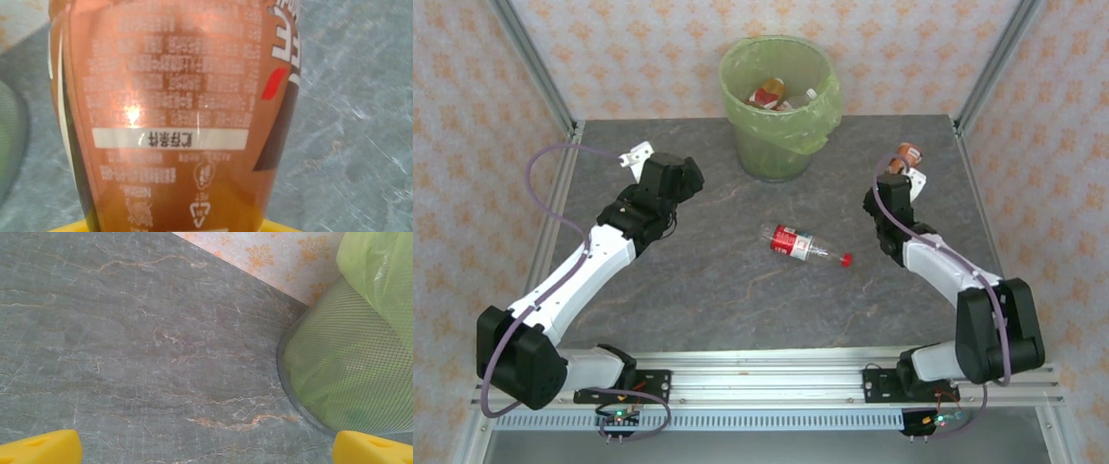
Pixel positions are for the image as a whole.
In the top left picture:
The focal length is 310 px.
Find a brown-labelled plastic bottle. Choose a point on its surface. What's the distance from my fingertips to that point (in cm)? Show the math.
Where the fingertips would meet: at (181, 229), depth ~ 9.3 cm
Brown-labelled plastic bottle: at (169, 100), depth ~ 5.3 cm
Ahead = object depth - fingertip depth = 5.3 - 9.3 = -4.0 cm
Right of the fingertips ~ -0.2 cm
Down from the fingertips ~ -3.7 cm
Straight-line distance = sqrt(ahead**2 + right**2 + down**2) = sqrt((-4.0)**2 + (-0.2)**2 + (-3.7)**2) = 5.5 cm
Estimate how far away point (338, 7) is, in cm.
27.1
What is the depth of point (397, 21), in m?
0.245
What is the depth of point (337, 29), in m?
0.261
